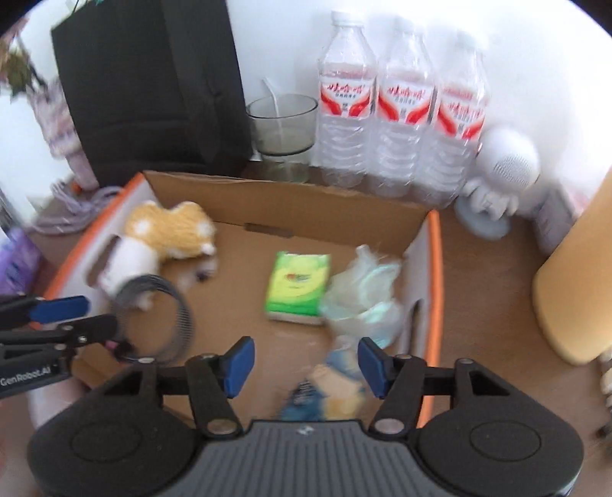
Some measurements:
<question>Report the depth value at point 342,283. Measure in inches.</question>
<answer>It's 8.5 inches away.</answer>
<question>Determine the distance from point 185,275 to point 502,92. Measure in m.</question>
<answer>The distance is about 0.419 meters.</answer>
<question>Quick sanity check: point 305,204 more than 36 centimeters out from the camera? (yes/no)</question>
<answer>No.</answer>
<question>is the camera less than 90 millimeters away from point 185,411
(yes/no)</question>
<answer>No.</answer>
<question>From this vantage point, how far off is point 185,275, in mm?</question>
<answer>About 284 millimeters from the camera.</answer>
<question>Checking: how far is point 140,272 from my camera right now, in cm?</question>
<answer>The camera is 24.4 centimeters from point 140,272.</answer>
